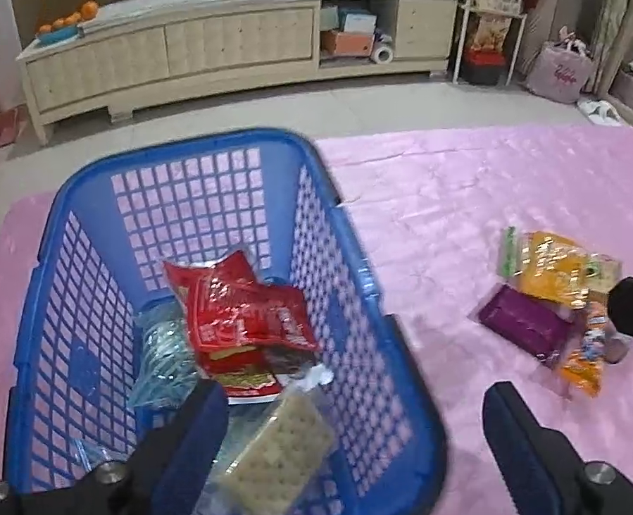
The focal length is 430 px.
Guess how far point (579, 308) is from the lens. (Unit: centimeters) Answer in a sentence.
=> Seen from the camera, point (579, 308) lies at a depth of 31.0 cm.
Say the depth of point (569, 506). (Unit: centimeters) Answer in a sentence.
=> The range from the camera to point (569, 506) is 5.9 cm.
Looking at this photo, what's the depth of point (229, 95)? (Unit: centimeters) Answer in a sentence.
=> The distance between the lens and point (229, 95) is 153.4 cm.
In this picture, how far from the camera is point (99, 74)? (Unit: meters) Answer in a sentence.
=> Point (99, 74) sits 1.276 m from the camera.
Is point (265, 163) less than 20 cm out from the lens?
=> no
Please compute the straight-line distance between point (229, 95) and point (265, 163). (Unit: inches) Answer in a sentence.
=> A string stretched from point (229, 95) to point (265, 163) would measure 54.6 in.
